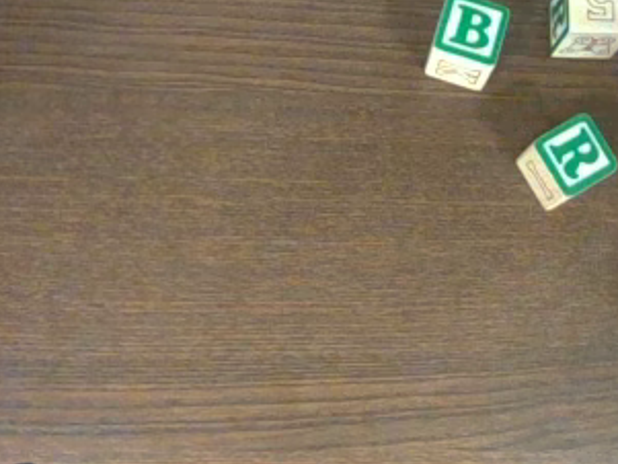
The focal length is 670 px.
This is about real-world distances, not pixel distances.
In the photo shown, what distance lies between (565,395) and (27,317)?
253 millimetres

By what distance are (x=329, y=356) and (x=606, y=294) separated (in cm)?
13.6

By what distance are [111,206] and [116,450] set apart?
113 mm

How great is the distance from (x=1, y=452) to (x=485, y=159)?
262mm

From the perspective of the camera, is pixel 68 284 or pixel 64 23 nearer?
pixel 68 284

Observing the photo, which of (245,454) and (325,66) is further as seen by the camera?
(325,66)

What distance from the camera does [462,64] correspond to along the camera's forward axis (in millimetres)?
305

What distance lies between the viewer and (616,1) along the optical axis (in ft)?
0.979

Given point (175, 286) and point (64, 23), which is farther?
point (64, 23)

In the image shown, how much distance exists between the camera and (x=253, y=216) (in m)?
0.323

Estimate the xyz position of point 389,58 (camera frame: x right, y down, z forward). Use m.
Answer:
(0.040, -0.086, 0.333)

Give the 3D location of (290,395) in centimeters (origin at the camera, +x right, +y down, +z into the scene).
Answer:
(-0.8, 7.5, 30.8)

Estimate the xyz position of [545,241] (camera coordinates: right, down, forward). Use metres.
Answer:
(0.114, 0.004, 0.312)

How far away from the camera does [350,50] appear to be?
0.335m

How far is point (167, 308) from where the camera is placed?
318 mm

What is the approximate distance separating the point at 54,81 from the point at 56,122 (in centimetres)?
2.1

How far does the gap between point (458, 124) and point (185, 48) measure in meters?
0.139

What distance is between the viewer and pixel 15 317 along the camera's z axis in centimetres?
32.2

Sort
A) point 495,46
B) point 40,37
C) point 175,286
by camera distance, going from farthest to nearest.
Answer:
point 40,37, point 175,286, point 495,46

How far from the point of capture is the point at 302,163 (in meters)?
0.326

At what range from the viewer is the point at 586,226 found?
0.312 meters

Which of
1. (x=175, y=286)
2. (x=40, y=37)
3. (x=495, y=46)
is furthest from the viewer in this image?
(x=40, y=37)

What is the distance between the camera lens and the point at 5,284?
0.325m
